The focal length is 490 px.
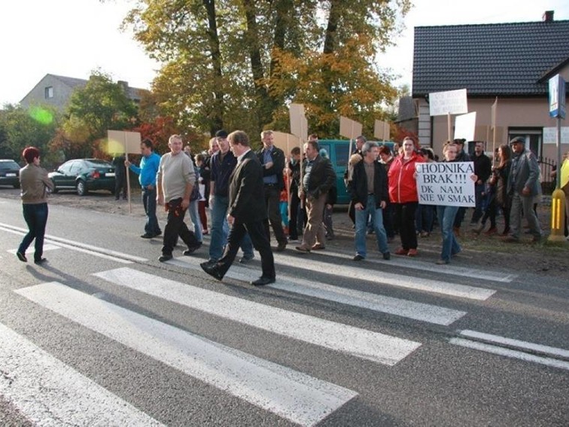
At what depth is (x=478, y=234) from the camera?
1024 cm

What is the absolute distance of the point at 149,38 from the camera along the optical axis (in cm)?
2141

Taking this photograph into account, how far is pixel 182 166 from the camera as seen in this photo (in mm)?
7664

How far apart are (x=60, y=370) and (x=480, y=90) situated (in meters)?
20.8

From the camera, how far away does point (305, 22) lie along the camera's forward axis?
66.5 feet

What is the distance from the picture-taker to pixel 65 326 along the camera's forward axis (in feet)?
15.8

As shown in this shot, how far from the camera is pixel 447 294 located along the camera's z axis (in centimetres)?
585

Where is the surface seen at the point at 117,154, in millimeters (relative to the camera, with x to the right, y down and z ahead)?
(-6796, -2381, 19719)

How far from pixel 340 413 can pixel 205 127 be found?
20493 millimetres

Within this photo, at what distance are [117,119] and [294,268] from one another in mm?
22555

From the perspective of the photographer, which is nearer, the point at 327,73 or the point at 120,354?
the point at 120,354

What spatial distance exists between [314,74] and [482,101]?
8.46m

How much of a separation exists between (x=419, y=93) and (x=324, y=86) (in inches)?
240

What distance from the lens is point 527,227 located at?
11.2 metres

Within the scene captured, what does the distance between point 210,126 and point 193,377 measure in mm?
19608

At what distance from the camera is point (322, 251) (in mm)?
8536

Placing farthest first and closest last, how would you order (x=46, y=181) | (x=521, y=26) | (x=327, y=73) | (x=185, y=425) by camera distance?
1. (x=521, y=26)
2. (x=327, y=73)
3. (x=46, y=181)
4. (x=185, y=425)

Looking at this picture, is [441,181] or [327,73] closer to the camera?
[441,181]

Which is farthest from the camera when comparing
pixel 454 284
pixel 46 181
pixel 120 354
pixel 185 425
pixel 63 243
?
pixel 63 243

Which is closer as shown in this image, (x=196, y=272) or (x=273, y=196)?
(x=196, y=272)

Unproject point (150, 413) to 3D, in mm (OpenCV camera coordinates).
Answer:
(-877, 1306, 3177)

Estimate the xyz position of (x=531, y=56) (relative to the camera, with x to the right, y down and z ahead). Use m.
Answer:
(11.06, -7.04, 22.24)

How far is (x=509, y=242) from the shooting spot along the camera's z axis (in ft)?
30.3
